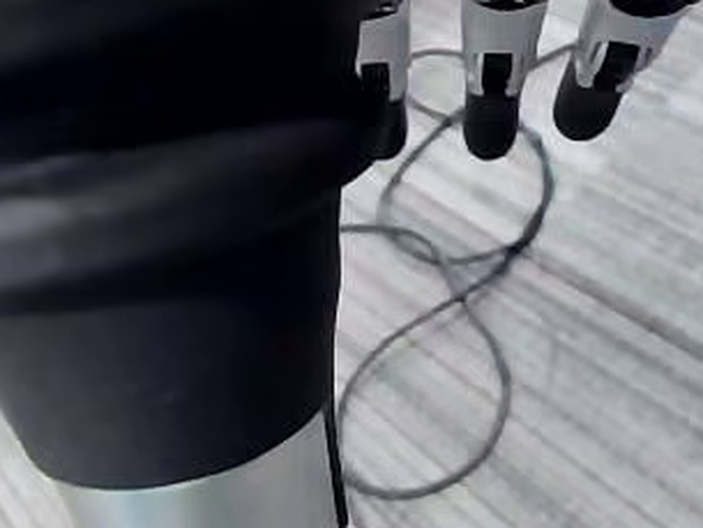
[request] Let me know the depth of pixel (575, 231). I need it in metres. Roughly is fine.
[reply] 0.61 m
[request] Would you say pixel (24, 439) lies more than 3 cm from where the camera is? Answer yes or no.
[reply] Yes
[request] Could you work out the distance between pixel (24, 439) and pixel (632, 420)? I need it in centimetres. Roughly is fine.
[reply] 50 cm
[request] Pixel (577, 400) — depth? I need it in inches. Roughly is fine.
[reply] 20 in
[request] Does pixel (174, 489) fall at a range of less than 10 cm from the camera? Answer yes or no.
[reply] Yes
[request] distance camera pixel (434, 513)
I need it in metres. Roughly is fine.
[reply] 0.50 m
